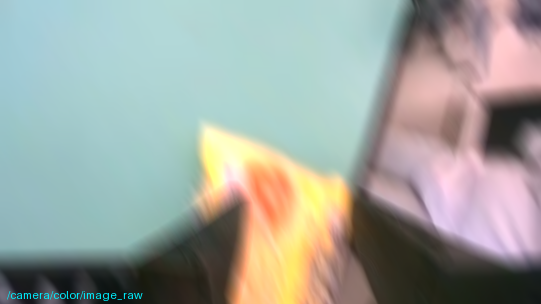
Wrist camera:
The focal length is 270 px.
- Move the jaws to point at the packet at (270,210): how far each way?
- Adjust 0.5 in to the left and 1.5 in down.
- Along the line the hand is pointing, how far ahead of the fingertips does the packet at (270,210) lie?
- About 2.2 in.
